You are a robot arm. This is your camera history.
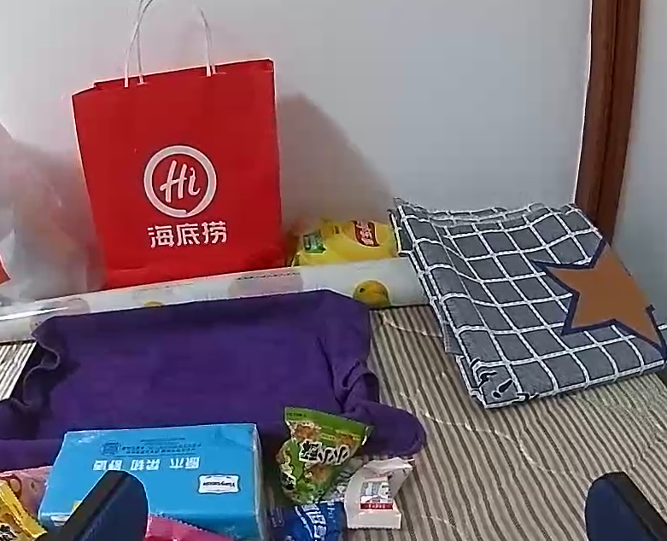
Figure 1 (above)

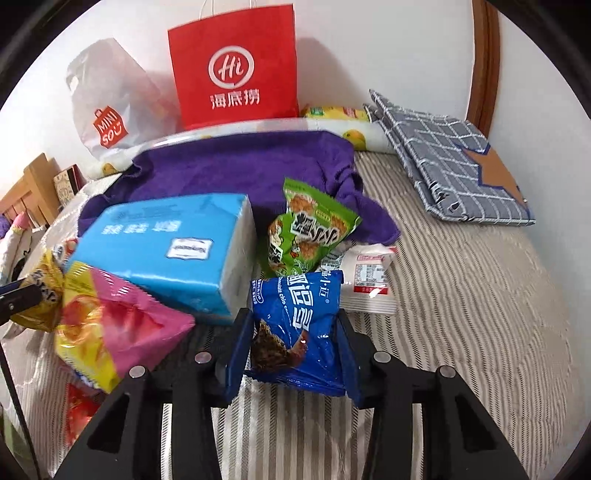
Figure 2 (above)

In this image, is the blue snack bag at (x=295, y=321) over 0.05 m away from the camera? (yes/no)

yes

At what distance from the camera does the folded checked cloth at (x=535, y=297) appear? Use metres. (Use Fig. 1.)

0.556 m

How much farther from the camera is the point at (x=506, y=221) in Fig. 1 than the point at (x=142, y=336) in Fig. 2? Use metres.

0.565 m

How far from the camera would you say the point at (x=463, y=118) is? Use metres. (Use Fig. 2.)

0.389 m

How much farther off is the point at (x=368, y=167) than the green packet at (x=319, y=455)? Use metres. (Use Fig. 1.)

0.362 m

